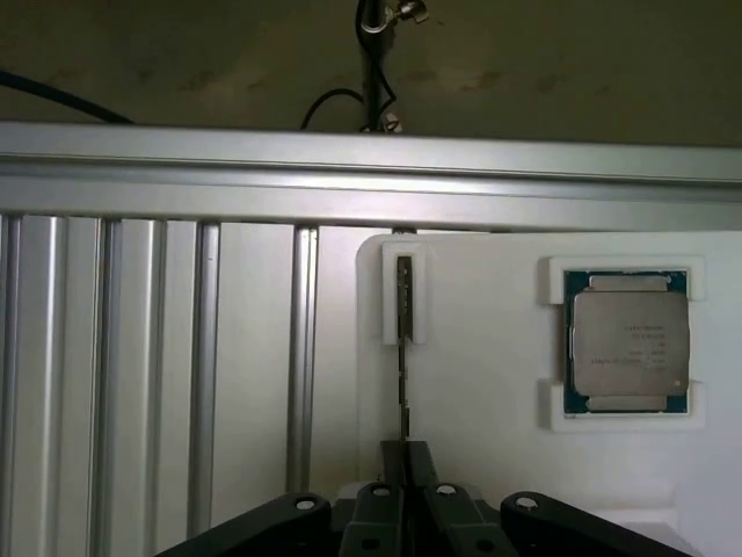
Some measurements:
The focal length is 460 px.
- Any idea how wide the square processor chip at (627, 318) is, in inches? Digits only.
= 1.7
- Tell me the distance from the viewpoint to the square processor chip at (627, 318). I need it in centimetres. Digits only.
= 16.4
